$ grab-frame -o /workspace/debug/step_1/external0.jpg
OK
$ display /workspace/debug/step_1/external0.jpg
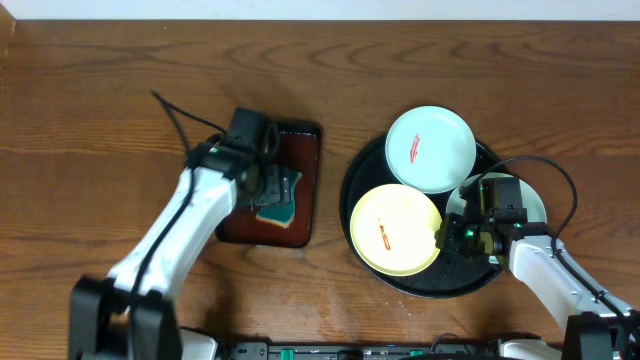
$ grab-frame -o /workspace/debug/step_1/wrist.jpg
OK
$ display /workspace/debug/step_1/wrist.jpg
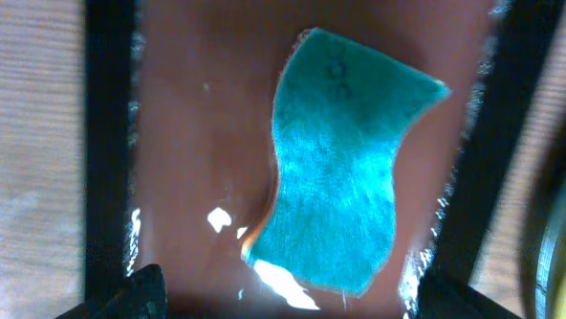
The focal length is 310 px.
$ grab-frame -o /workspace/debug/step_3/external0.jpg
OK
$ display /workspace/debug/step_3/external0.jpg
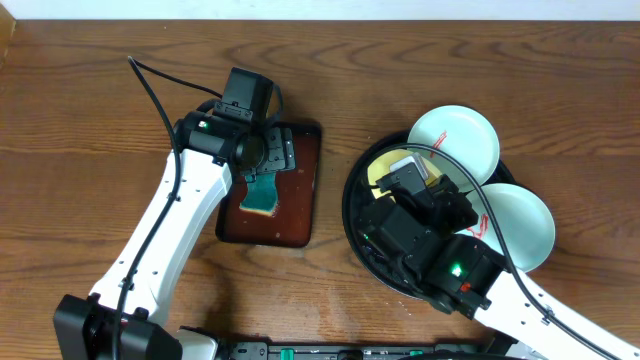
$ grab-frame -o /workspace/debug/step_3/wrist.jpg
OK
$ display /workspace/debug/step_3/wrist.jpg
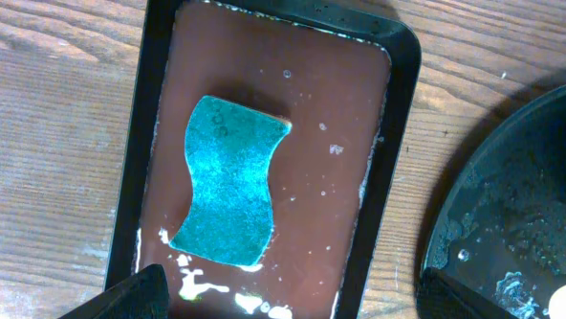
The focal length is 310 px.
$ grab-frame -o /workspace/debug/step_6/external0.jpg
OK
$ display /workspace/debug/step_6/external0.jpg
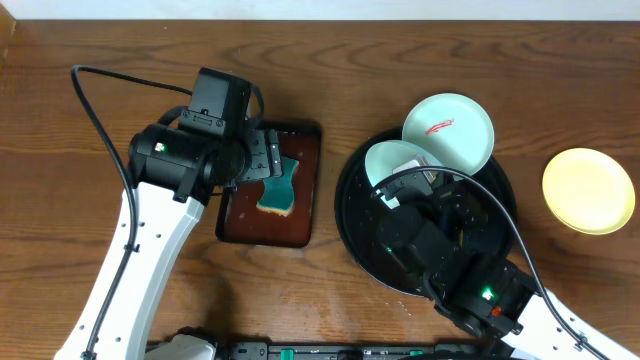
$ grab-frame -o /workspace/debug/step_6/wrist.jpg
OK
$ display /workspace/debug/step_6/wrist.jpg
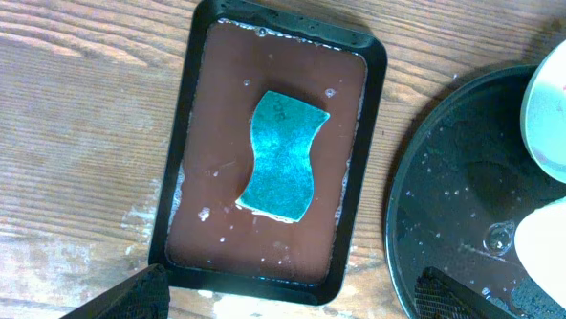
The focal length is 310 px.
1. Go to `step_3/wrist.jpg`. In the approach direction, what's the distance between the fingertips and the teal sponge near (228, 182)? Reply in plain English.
The fingertips would come level with the teal sponge near (228, 182) after a forward move of 124mm.
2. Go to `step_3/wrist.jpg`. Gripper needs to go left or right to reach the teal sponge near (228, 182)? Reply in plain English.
Relative to my fingers, the teal sponge near (228, 182) is on my left.
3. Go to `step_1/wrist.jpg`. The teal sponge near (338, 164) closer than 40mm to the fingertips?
nope
